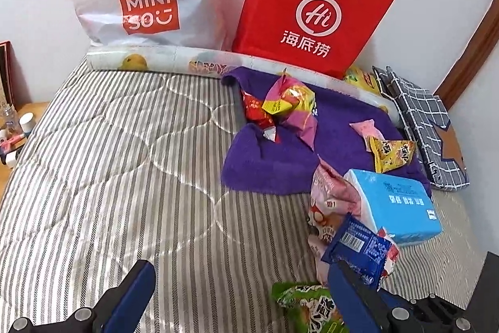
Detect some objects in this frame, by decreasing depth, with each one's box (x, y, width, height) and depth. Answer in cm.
checkered cloth: [374, 67, 95, 124], 49.6 cm
yellow snack packet: [343, 65, 38, 31], 47.8 cm
pink snack bag: [350, 119, 35, 33], 39.1 cm
yellow snack packet: [366, 137, 49, 36], 35.0 cm
pink snack bag: [262, 74, 56, 76], 30.3 cm
red snack packet: [241, 90, 38, 53], 28.7 cm
purple towel: [222, 67, 209, 129], 24.9 cm
blue tissue pack: [344, 170, 99, 75], 24.5 cm
pink snack bag: [308, 159, 53, 126], 21.9 cm
blue snack packet: [322, 214, 71, 76], 20.0 cm

